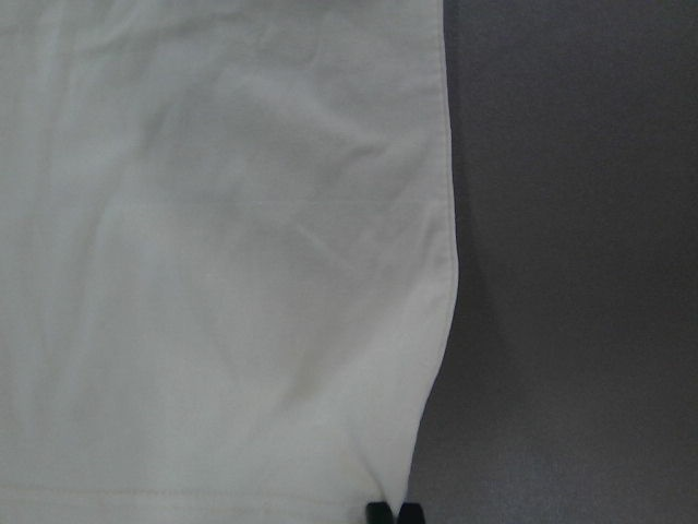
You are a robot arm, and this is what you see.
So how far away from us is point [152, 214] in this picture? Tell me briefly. Measured from the camera, point [152, 214] is 20.5 centimeters away.
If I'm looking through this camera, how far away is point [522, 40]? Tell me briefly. The camera sees point [522, 40] at a depth of 18.4 centimeters.
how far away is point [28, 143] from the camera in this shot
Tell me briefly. The camera's distance to point [28, 143] comes out to 20.7 centimeters.
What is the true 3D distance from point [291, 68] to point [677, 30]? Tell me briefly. Straight-line distance, point [291, 68] to point [677, 30]: 13.9 centimeters.
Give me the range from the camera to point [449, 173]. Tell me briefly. Along the camera's viewing axis, point [449, 173] is 19.1 centimeters out.
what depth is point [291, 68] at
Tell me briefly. The depth of point [291, 68] is 19.3 centimeters.
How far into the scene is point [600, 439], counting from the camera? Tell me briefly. From the lens, point [600, 439] is about 19.7 centimeters away.
